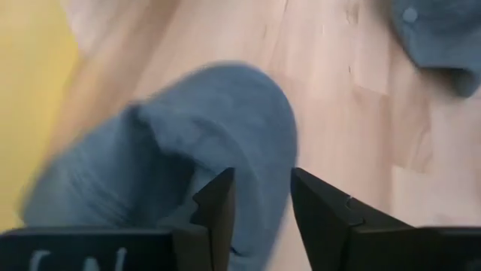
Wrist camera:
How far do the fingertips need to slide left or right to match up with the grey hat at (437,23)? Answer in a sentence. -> The left-right offset of the grey hat at (437,23) with respect to the end effector is 0.211 m to the right.
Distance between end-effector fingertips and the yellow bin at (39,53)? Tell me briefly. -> Distance from the fingertips to the yellow bin: 0.180 m.
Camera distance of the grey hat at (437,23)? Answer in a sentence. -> The estimated depth of the grey hat at (437,23) from the camera is 0.274 m.
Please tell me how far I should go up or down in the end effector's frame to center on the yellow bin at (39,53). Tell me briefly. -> The gripper should go 0.054 m up.
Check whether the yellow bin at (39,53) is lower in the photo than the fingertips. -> No.
